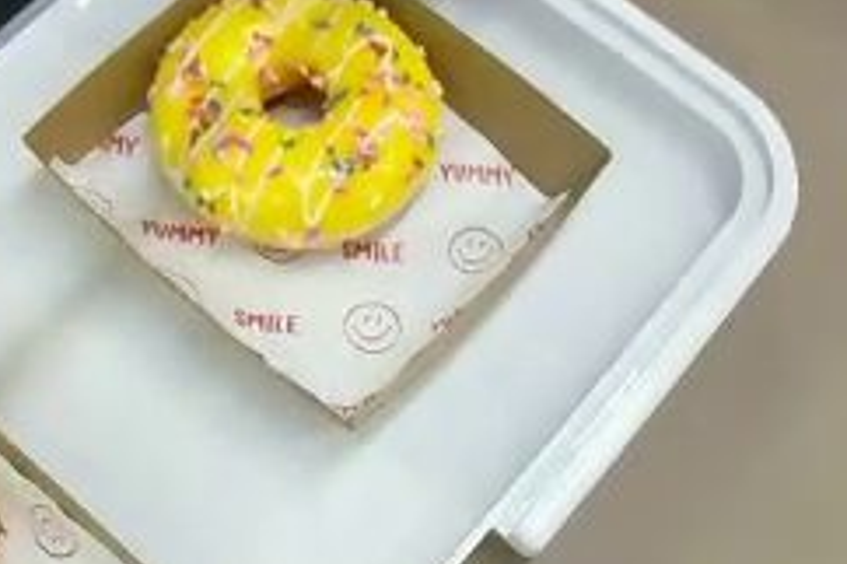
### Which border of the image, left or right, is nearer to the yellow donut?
left

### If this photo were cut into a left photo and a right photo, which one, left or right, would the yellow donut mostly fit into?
left

